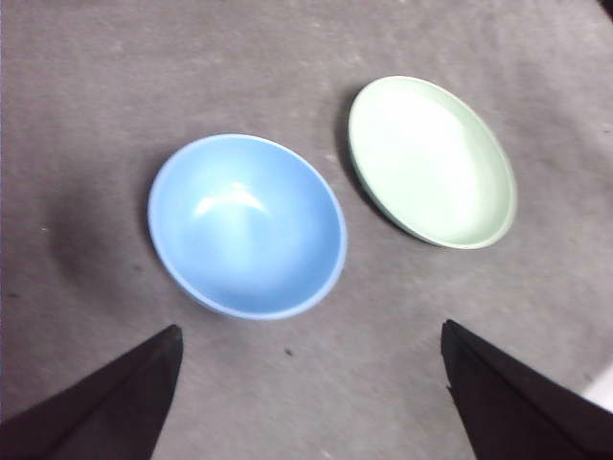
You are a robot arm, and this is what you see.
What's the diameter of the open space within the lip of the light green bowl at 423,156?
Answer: 186 mm
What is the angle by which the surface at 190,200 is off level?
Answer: 52 deg
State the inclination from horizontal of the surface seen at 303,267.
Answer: 46 deg
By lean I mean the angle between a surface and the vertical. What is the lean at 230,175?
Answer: 31 deg
